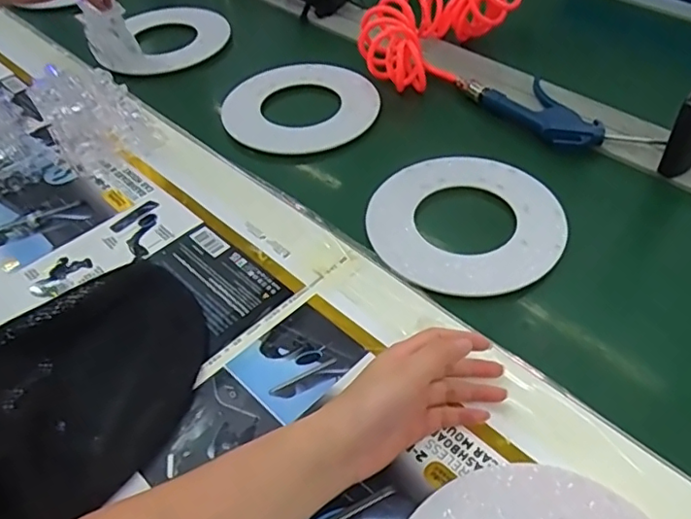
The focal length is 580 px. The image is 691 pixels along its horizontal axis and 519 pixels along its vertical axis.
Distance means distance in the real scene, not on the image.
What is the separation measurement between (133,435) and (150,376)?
0.045m

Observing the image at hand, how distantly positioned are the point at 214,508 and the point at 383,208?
0.344 m

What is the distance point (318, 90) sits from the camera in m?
0.759

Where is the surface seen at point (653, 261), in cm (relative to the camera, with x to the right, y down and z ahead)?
(33.1, 0.3, 60.8)

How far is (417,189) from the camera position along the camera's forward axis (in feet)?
2.015

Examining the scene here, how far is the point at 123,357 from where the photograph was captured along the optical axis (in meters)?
0.451

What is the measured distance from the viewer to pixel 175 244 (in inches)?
23.21

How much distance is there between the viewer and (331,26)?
3.085 ft

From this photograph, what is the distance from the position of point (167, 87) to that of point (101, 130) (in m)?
0.215

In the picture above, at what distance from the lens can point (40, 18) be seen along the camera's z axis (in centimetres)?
113.1

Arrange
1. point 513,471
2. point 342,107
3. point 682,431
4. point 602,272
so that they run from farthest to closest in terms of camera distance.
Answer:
point 342,107, point 602,272, point 682,431, point 513,471

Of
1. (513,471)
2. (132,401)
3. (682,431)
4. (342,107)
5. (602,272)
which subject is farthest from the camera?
(342,107)

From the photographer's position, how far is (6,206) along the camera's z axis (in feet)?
2.229

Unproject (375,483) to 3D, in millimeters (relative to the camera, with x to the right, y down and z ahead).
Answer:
(21, 155, 403)

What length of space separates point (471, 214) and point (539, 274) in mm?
97

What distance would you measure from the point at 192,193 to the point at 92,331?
0.257m

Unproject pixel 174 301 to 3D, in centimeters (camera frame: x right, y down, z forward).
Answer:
(-14.3, 3.5, 49.8)

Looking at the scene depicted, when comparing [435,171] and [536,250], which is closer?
[536,250]

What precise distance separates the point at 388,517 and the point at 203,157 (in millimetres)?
456

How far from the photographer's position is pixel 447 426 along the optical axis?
0.426 metres

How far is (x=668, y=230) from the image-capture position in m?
0.602

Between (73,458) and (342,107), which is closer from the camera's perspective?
(73,458)

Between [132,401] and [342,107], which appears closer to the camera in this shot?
[132,401]
